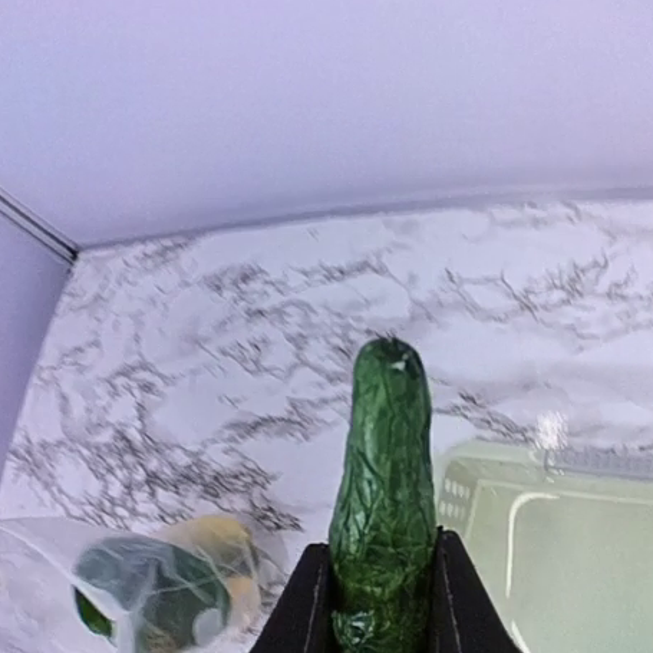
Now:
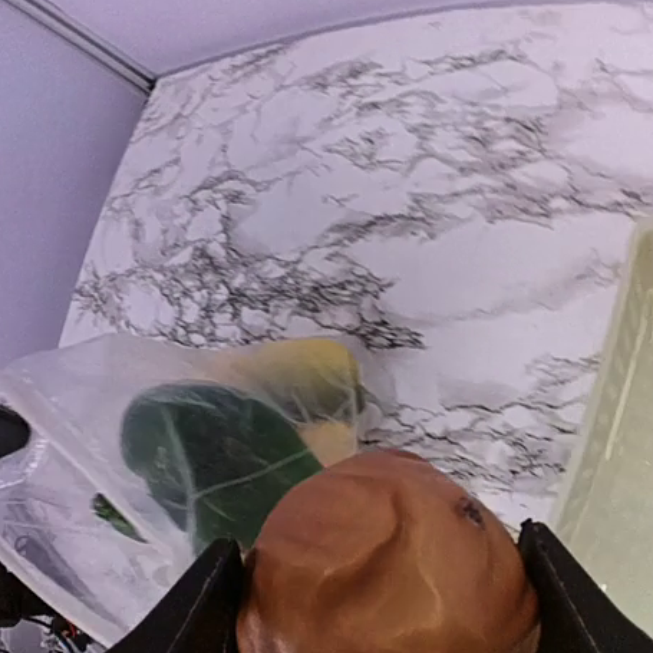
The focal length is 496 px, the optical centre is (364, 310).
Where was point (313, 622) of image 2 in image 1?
moved
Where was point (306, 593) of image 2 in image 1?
moved
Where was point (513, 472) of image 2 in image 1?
hidden
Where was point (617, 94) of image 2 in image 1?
[461, 303]
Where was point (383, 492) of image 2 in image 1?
moved
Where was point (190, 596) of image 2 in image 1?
on the gripper
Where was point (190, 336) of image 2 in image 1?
[115, 509]
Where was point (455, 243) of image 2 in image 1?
[324, 444]
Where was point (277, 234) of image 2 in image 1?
[183, 427]
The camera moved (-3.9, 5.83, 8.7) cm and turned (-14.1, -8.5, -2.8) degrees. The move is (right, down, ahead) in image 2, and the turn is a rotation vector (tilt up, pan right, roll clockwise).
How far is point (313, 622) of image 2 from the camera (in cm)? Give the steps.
Match in image 1: it moved, so can't triangulate
Depth by eye ≈ 6.8 cm
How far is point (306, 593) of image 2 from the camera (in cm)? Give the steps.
Match in image 1: it moved, so can't triangulate
Depth by eye ≈ 7.1 cm
